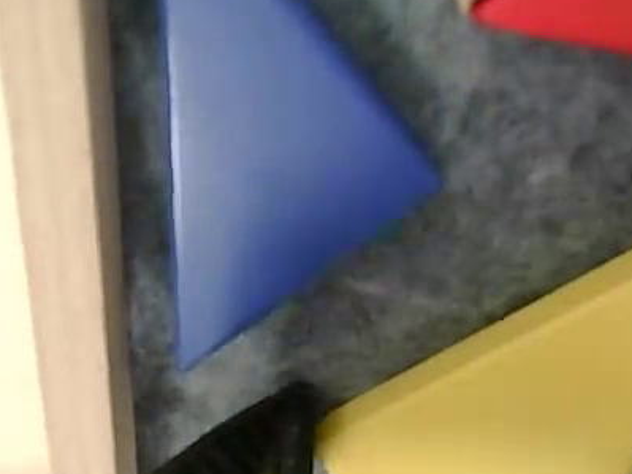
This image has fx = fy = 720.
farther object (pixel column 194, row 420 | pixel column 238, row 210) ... pixel column 194, row 420
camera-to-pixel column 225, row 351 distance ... 11.3 cm
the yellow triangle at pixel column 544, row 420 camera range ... 10.4 cm
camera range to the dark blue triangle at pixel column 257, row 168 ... 9.3 cm
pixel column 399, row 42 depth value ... 9.2 cm
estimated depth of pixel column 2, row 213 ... 10.3 cm
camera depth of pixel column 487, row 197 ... 9.9 cm
